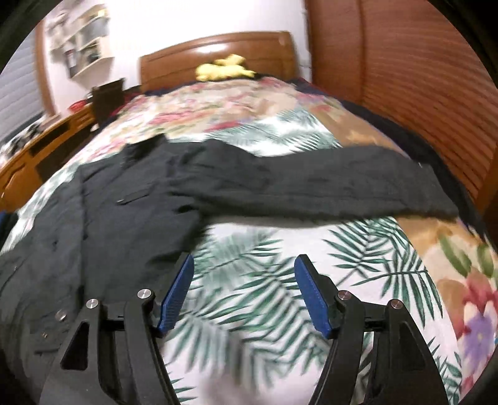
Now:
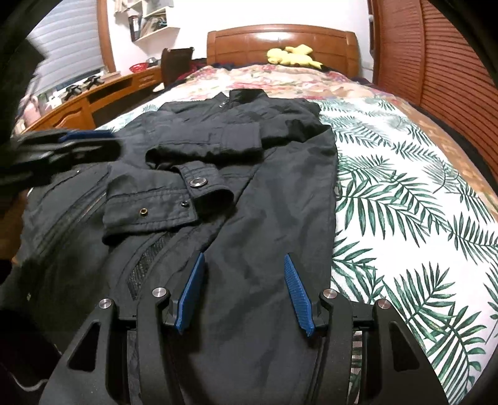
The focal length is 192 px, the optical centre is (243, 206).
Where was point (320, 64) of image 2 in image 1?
[252, 73]
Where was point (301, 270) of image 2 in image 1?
on the gripper
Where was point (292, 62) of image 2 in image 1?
[223, 76]
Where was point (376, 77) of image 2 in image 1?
[314, 74]
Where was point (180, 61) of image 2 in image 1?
[110, 96]
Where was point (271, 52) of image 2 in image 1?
[201, 69]
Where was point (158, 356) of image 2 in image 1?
on the gripper
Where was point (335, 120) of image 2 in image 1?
hidden
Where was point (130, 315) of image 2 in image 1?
on the gripper
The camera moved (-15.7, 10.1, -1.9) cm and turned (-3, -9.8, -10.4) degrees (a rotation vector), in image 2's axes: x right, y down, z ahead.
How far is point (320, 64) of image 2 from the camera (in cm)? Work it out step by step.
Match in image 1: (252, 73)
Lens distortion: too large to triangulate
Estimated depth ≈ 114.3 cm
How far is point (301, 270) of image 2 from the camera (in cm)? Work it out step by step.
Match in image 1: it moves with the camera, so can't triangulate
Estimated depth ≈ 9.4 cm
